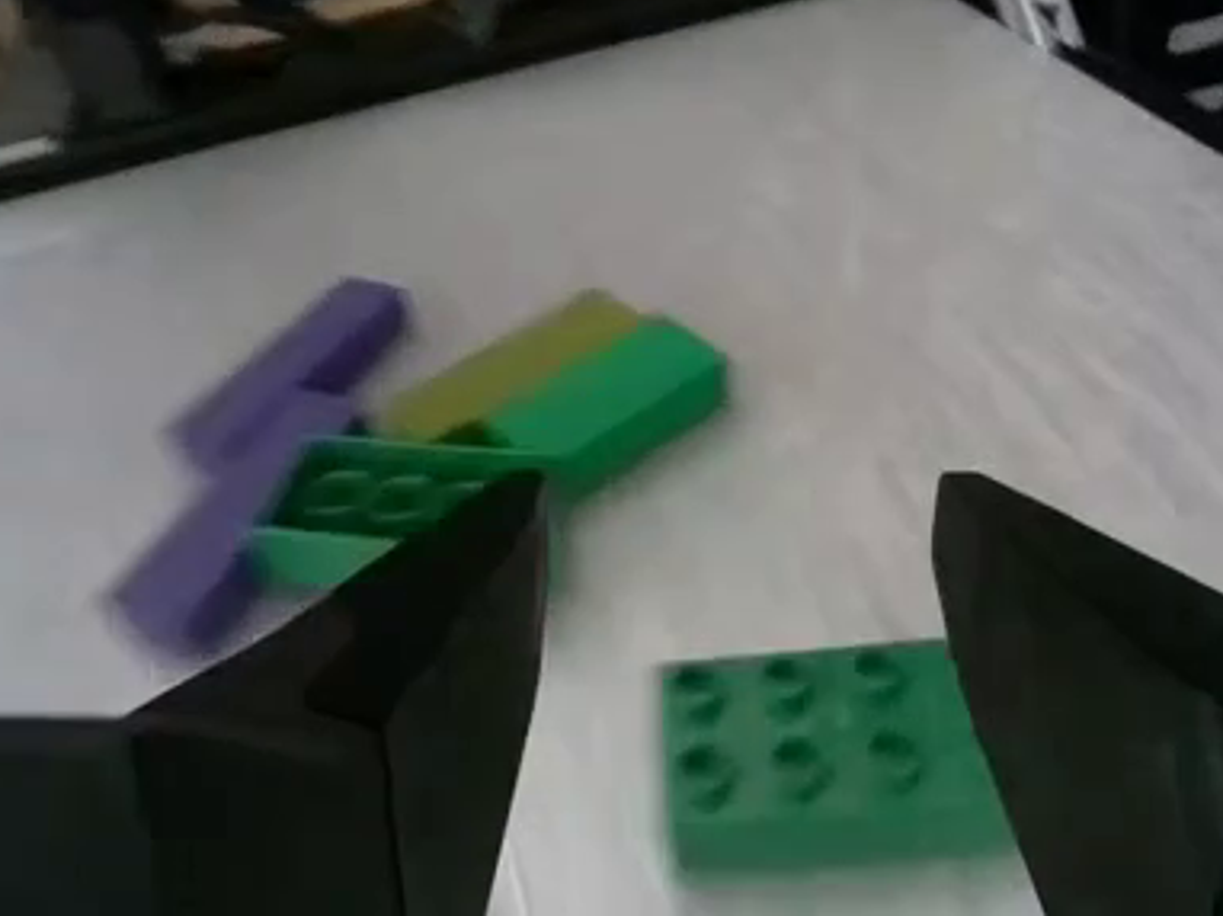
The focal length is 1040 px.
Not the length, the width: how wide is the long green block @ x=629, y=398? The long green block @ x=629, y=398 measures 31 millimeters across.
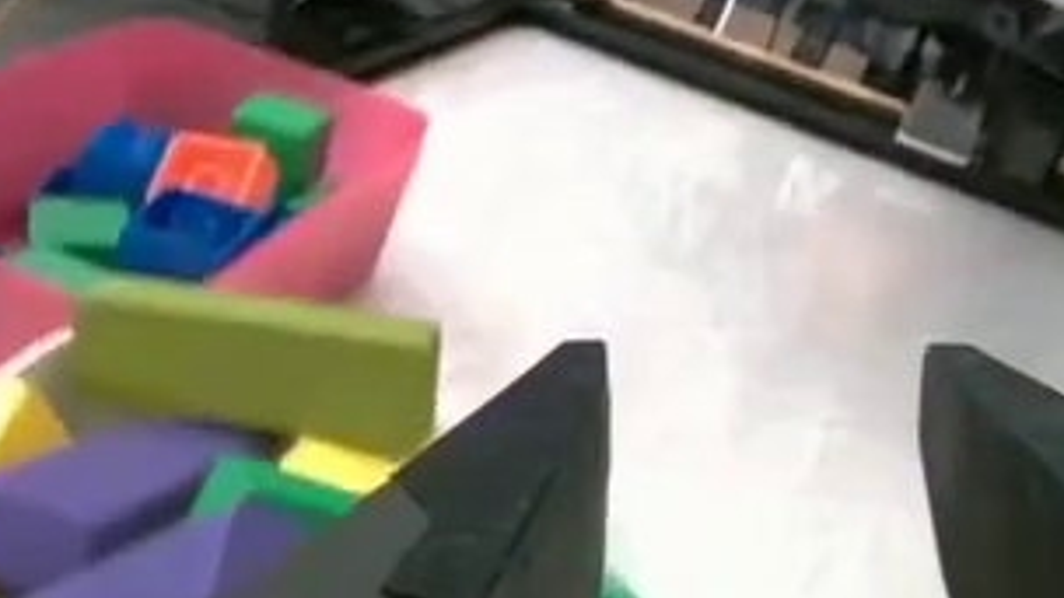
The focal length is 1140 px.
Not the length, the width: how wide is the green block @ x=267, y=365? The green block @ x=267, y=365 measures 27 millimeters across.
